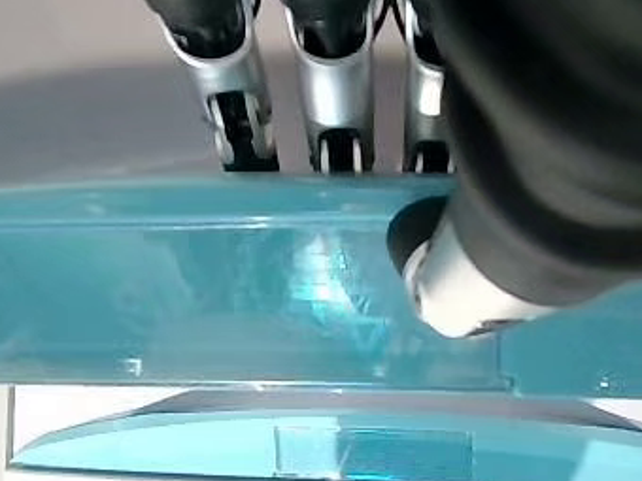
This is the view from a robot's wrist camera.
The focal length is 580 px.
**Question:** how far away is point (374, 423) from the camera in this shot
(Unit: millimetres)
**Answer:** 257 mm

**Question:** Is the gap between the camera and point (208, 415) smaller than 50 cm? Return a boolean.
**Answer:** True

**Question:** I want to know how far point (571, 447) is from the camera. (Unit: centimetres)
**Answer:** 23.0 cm

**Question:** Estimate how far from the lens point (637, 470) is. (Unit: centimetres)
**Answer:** 22.8 cm

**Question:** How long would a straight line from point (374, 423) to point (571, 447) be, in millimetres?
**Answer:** 86 mm

